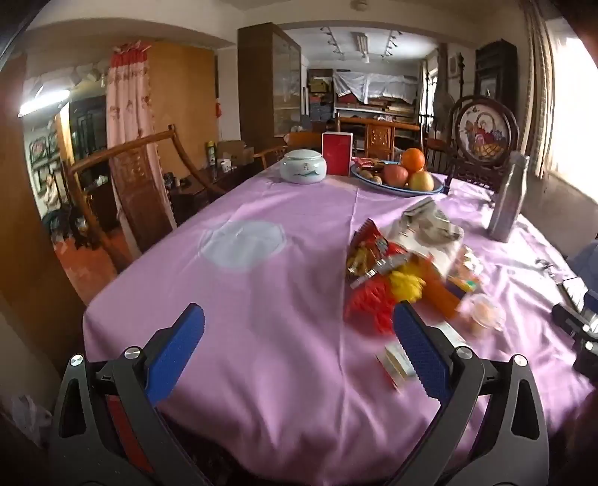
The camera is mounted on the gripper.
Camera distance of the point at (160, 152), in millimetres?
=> approx. 1623 millimetres
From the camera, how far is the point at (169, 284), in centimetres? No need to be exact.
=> approx. 28 centimetres
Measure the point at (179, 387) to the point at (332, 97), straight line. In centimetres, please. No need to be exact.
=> approx. 554 centimetres
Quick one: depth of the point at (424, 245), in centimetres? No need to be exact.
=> approx. 25 centimetres
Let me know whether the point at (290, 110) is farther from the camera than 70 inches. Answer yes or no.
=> yes
